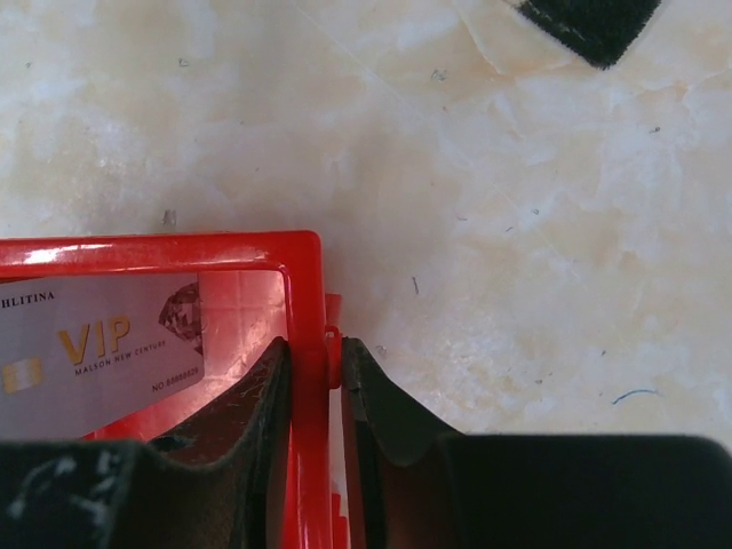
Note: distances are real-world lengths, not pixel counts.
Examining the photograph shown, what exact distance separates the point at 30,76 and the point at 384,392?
0.644 ft

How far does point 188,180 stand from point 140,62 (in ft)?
0.162

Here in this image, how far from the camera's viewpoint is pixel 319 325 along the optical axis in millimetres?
128

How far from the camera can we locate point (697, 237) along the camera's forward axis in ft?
0.675

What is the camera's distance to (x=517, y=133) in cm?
19.8

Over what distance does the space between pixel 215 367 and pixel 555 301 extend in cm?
14.5

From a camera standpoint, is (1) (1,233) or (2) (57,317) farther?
(1) (1,233)

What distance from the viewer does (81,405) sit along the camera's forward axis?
0.154m

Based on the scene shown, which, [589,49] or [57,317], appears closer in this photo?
[57,317]

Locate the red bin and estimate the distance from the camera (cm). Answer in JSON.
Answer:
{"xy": [100, 244], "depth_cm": 12.3}

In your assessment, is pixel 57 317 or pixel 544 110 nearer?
pixel 57 317

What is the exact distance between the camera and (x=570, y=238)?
205 millimetres

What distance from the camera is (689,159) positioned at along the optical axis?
20.1cm

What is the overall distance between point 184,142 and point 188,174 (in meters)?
0.013

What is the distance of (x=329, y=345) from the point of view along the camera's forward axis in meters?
0.131

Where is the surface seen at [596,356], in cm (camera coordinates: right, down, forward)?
(9.6, 3.4, 21.2)

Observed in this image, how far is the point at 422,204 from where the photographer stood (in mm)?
201

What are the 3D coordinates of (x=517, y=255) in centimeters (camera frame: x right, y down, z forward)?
(6.1, -0.8, 20.5)
